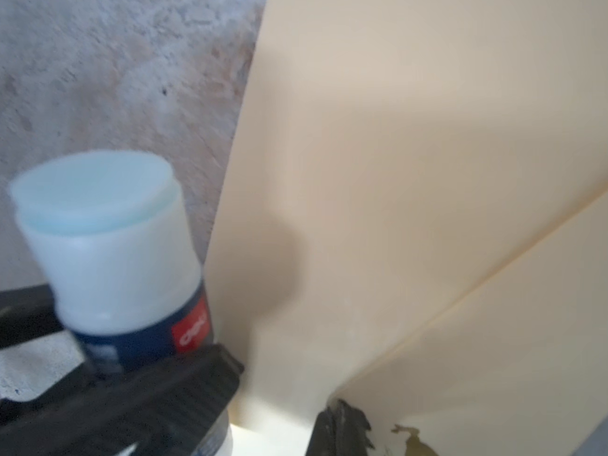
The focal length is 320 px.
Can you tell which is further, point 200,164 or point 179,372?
point 200,164

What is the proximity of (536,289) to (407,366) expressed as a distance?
0.121 ft

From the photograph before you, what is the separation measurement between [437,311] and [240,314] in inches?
2.39

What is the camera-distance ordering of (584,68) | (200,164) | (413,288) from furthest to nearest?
1. (200,164)
2. (413,288)
3. (584,68)

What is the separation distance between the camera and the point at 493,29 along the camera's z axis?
0.205ft

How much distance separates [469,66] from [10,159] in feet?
0.539

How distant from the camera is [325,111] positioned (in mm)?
80

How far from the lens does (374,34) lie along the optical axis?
0.237 feet

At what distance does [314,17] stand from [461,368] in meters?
0.089

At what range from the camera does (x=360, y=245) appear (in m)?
0.082

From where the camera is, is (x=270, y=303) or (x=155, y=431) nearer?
(x=155, y=431)

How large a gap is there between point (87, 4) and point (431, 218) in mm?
117

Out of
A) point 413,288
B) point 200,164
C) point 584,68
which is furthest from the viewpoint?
point 200,164

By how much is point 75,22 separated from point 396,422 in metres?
0.149

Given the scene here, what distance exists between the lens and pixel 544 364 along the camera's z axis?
0.222ft

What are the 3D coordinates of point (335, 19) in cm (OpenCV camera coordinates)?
(0.8, -4.5, 7.5)

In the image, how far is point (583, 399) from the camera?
65 millimetres

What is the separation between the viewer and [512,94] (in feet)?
0.206

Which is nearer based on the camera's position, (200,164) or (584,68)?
(584,68)

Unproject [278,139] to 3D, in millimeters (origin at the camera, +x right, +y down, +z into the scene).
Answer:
(-7, -22, 87)

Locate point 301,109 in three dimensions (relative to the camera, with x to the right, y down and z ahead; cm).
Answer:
(0.0, -2.8, 8.3)

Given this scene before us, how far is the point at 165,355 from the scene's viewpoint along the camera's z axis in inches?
2.49

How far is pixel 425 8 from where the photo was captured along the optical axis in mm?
67
